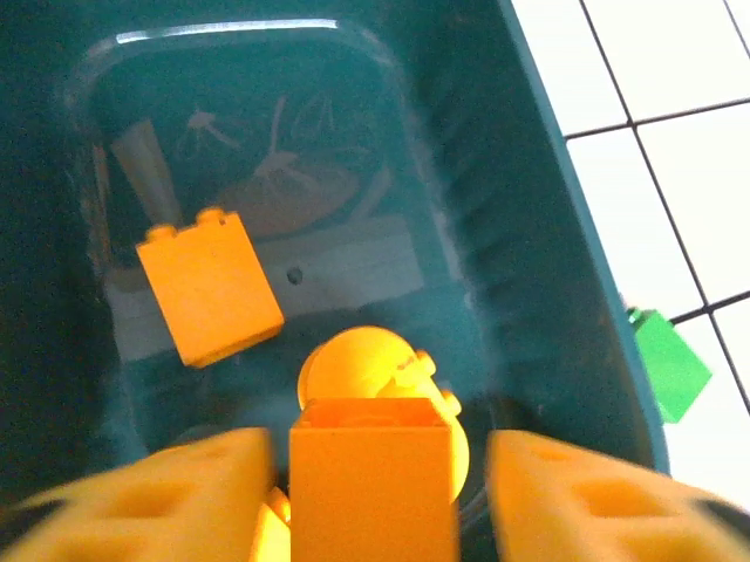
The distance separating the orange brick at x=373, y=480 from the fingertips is 1.6 cm.
